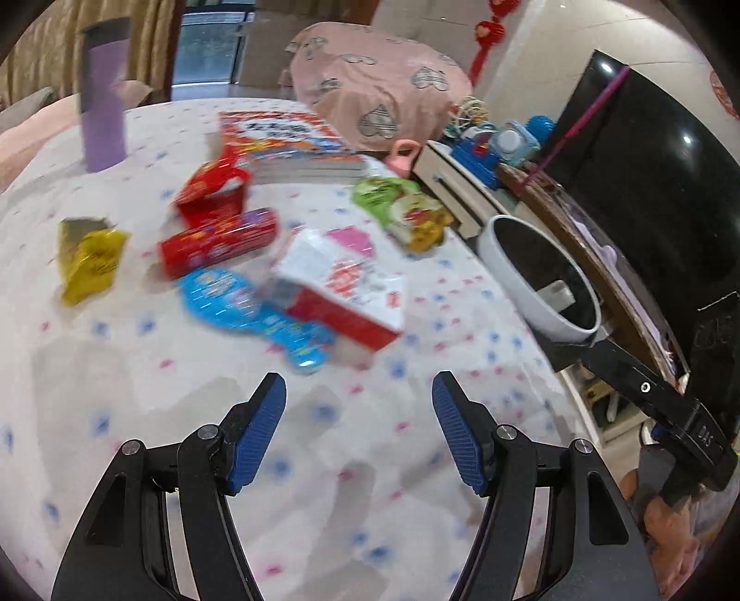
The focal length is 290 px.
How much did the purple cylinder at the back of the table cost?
Can't tell from the photo.
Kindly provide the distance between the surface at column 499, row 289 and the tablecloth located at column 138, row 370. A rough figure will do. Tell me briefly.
My estimate is 31 centimetres.
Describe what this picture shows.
A gripper's jaws reach over a white, spotted table holding colorful packets, a red and white box and a stack of books, with a large dark screen to the right.
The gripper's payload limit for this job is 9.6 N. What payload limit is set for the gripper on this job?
9.6 N
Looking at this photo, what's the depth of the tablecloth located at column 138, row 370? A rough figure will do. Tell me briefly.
Roughly 13 centimetres.
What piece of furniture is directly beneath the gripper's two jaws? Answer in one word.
Table
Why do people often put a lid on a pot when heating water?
A lid keeps heat in, so the water boils sooner.
